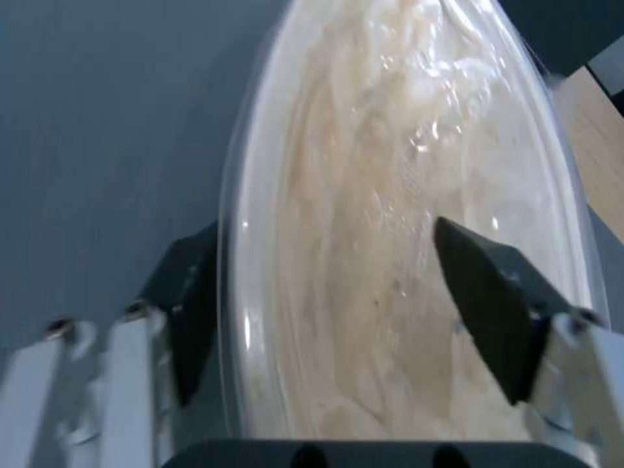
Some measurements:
In camera coordinates, the spot at (51, 156) has a depth of 11.6 cm.
The camera is separated from the spot at (143, 28) by 14.7 cm.
From where the picture was taken, the spot at (78, 143) is about 12.2 cm away.
The distance from the camera to the spot at (234, 103) comes out to 16.0 cm.
The z-distance from the camera to the spot at (49, 210) is 11.2 cm.
The range from the camera to the spot at (188, 71) is 15.3 cm.
